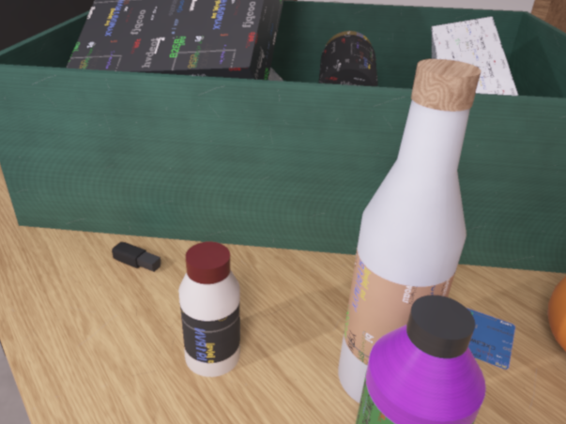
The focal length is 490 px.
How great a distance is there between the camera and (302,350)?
0.383m

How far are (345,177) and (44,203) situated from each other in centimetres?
30.3

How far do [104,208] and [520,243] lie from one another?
15.96 inches

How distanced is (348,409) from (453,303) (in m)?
0.138

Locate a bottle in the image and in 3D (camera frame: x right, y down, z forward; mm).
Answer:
(411,218), at (69, 3, 263)

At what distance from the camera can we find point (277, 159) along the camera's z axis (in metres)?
0.438

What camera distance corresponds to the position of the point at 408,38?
29.43 inches

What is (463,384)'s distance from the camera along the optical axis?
23.7 cm

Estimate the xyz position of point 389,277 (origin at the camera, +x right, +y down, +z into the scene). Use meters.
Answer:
(0.061, 0.037, 0.281)

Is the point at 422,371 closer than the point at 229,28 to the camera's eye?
Yes

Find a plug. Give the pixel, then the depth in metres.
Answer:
(135,256), 0.448 metres

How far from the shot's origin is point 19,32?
3.257 ft

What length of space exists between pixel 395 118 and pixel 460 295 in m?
0.172

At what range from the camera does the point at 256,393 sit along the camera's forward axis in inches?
13.68

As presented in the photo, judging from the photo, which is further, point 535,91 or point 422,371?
point 535,91

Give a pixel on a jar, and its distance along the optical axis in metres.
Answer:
[348, 61], 0.607 metres

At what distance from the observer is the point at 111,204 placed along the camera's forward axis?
480mm

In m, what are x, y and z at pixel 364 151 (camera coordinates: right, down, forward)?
(0.071, -0.053, 0.427)

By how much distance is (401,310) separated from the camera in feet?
0.950

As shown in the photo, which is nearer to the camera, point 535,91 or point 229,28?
point 229,28
